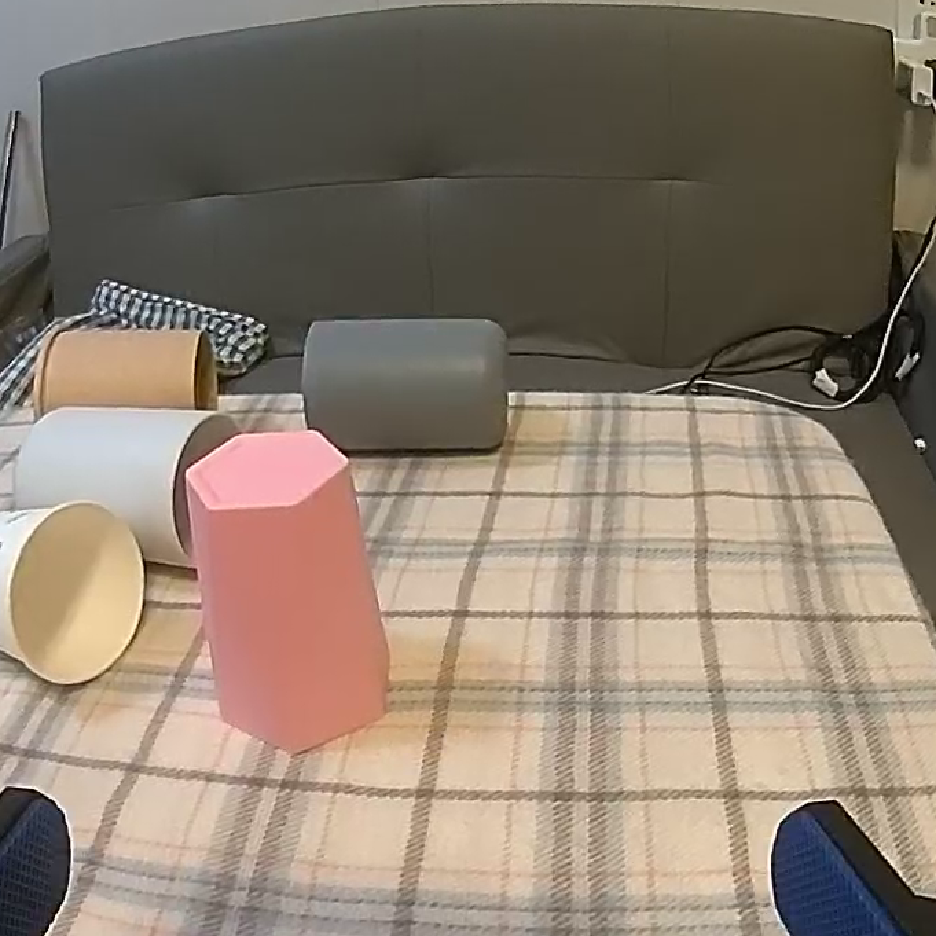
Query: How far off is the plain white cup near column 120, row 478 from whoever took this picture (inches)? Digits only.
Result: 13.6
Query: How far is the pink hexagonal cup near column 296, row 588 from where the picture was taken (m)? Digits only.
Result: 0.260
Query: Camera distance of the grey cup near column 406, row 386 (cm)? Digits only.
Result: 41.9
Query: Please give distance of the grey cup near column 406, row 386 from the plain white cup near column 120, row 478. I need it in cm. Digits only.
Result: 15.1
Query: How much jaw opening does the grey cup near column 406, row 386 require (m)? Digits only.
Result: 0.070
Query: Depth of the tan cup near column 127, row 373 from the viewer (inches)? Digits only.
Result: 16.3
